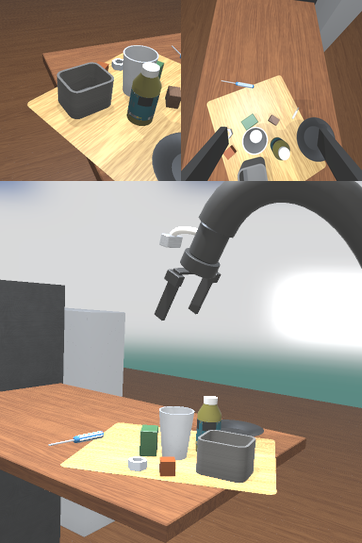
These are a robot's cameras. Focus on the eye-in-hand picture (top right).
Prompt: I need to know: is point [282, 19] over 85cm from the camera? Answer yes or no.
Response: no

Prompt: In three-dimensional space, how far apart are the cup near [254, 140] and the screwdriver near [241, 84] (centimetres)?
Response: Around 22.2cm, point to point.

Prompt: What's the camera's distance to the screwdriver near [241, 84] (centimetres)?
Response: It's 42.5cm away.

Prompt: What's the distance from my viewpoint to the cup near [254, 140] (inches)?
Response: It's roughly 14.9in from the lens.

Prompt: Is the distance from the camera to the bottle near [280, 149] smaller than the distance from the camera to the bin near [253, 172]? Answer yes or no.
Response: yes

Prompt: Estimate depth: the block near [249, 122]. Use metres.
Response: It's roughly 0.348m from the lens.

